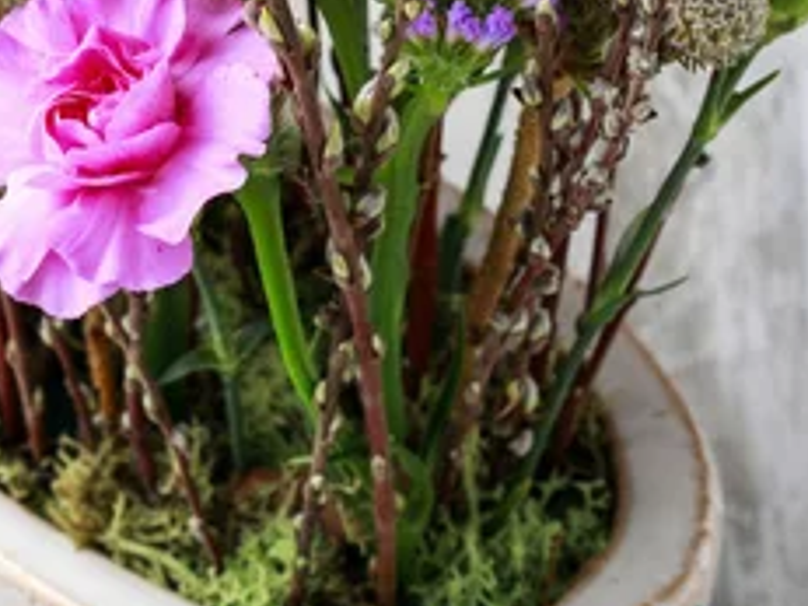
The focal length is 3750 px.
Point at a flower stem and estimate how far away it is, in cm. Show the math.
Location: (627, 267)
Edge pixels: (522, 481), (739, 64)
Apparent span = sqrt((739 - 522)**2 + (481 - 64)**2) = 470 px
Real span ~ 8.0 cm
Distance = focal length * real span / apparent span = 3750 * 8.0 / 470 = 63.8 cm
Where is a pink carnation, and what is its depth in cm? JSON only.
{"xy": [106, 131], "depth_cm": 54.7}
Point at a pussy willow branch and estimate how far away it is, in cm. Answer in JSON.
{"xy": [341, 239], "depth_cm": 56.8}
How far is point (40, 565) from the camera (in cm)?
65.0
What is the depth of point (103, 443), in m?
0.673
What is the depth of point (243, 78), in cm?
55.4
